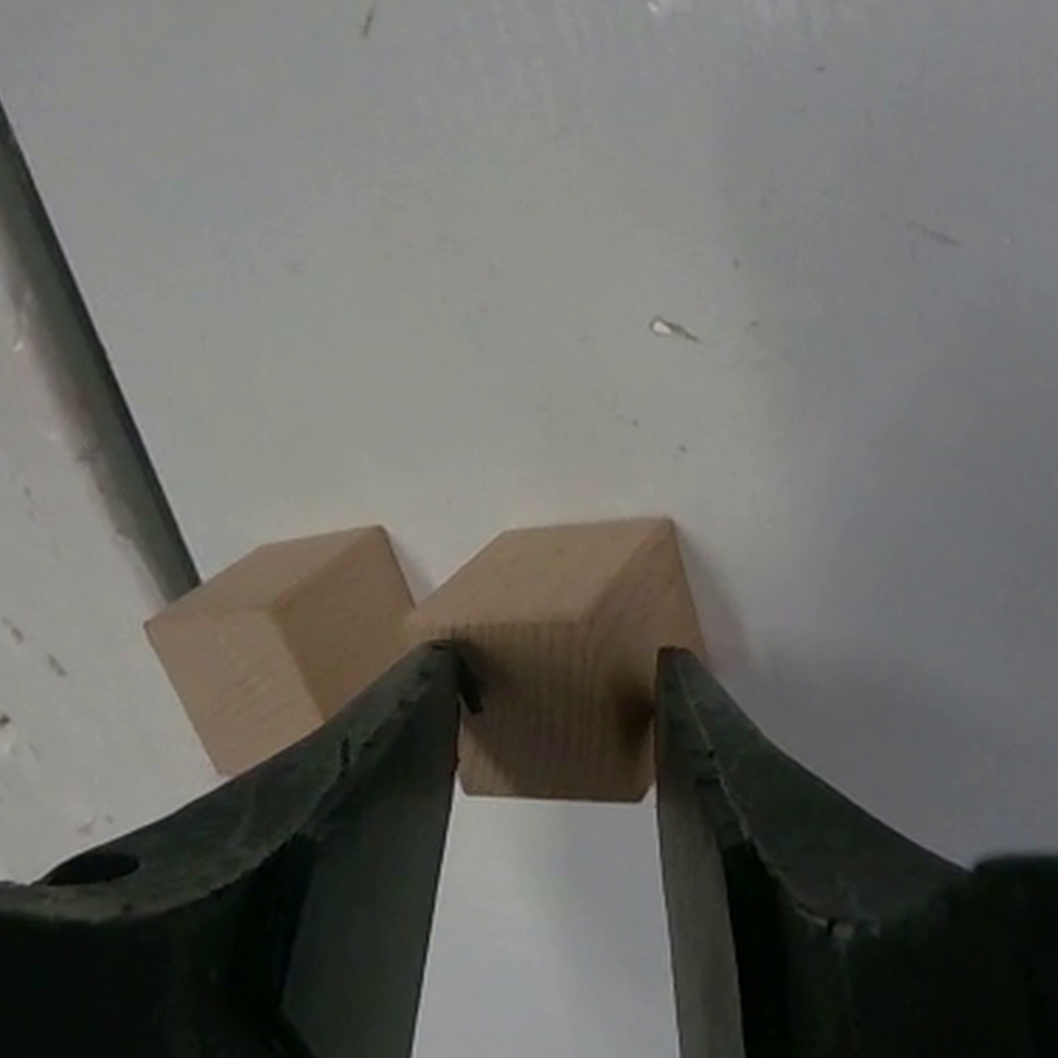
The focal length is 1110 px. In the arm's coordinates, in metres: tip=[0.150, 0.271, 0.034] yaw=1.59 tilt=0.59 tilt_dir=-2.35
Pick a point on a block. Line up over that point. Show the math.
Block: at (559, 615)
Going straight down, the gripper lands at: (552, 669)
Gap right in the image ≈ 0.002 m
Gap up in the image ≈ 0.009 m
Image right, in the arm's axes = (cos(yaw), sin(yaw)) = (cos(1.59), sin(1.59)) = (-0.019, 1.000)
Image up, in the arm's axes = (-sin(yaw), cos(yaw)) = (-1.000, -0.019)
Move = gap right × image right + gap up × image up = 0.002 × (-0.019, 1.000) + 0.009 × (-1.000, -0.019) = (-0.009, 0.002) m
Goal = tip + move = (0.150, 0.271) + (-0.009, 0.002) = (0.141, 0.273) m
Distance to move = √((-0.009)² + 0.002²) = 0.009 m
Already lined up (within 0.02 m)? 0.009 < 0.02, so yes
